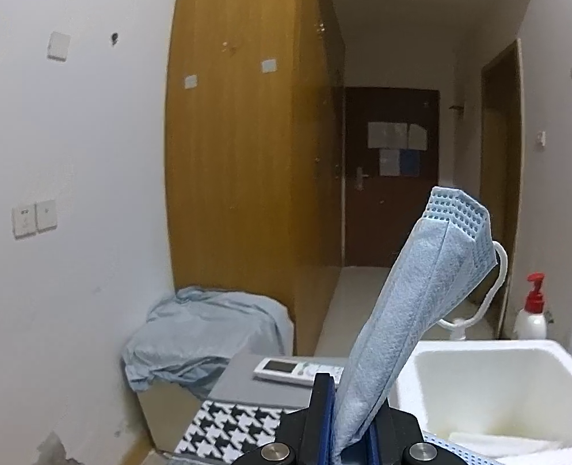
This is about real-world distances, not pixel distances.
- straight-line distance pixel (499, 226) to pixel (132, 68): 271.4 cm
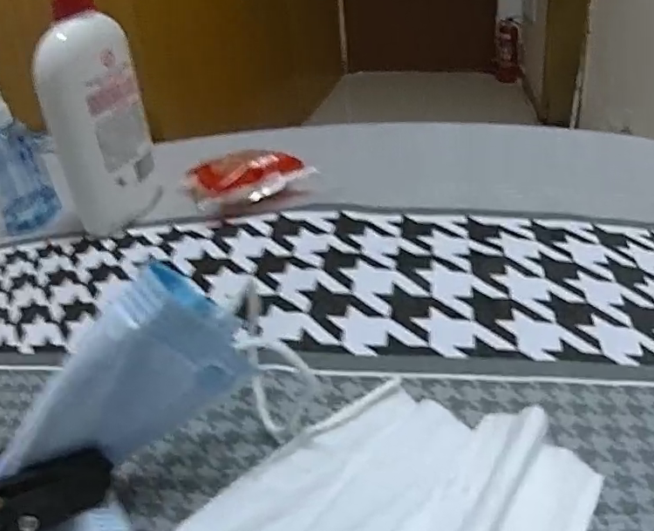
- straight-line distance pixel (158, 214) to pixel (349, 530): 26.9 cm
